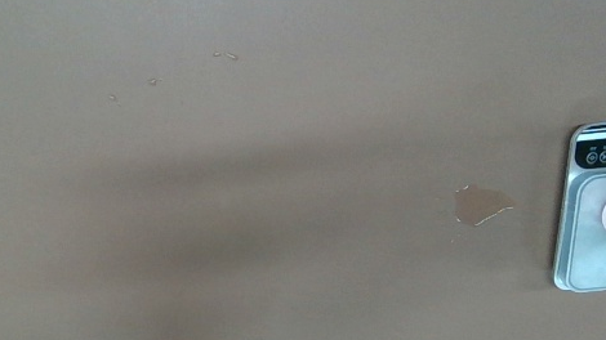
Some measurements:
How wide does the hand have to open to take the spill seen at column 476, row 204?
5.7 centimeters

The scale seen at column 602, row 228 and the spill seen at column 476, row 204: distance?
14.0 centimeters

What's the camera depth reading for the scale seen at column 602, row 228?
56.1 centimeters

